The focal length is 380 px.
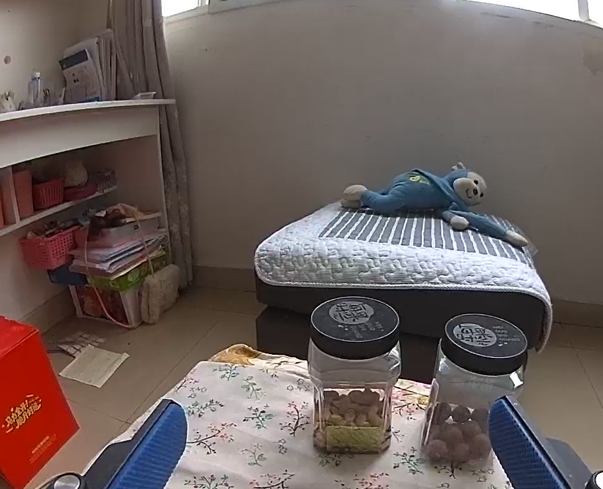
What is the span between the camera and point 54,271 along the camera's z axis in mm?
1175

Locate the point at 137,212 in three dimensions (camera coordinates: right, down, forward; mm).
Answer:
(-544, -120, 1200)

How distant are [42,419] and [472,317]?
856 mm

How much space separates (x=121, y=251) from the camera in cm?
110.7

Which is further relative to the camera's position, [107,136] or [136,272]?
[136,272]

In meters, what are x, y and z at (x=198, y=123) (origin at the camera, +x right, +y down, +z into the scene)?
(-0.371, -0.439, 1.305)

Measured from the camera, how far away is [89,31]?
3.826 feet

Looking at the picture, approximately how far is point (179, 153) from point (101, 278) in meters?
0.513

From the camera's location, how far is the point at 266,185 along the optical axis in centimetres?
130.1

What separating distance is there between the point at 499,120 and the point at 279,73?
2.310 feet

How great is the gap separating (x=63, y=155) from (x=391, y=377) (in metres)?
1.285

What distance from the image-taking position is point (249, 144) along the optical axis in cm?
127.4

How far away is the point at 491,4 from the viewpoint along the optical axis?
2.998 feet

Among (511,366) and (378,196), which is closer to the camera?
(511,366)

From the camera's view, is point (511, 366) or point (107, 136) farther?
point (107, 136)

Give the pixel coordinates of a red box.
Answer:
(0, 397)

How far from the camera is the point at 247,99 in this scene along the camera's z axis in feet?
4.031

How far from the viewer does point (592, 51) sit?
84.0 cm
